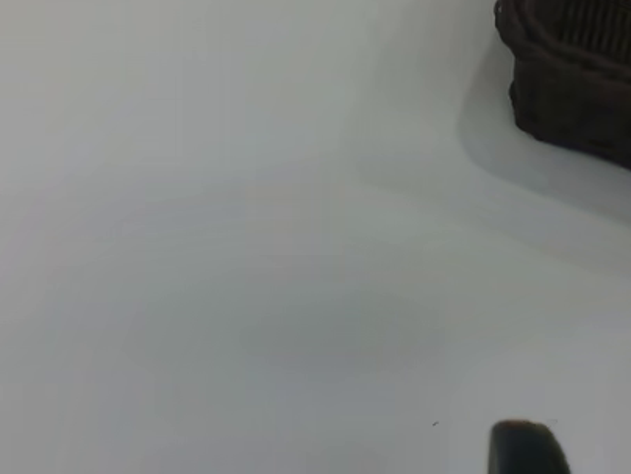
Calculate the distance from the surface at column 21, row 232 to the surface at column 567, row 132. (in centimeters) ~30.8 centimeters
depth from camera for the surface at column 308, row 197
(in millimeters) ~543 millimeters
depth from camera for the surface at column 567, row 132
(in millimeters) ~529 millimeters
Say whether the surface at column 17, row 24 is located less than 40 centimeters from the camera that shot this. No
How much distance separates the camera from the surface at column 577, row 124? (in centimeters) ~51.5 centimeters
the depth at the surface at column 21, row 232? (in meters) ~0.541 meters
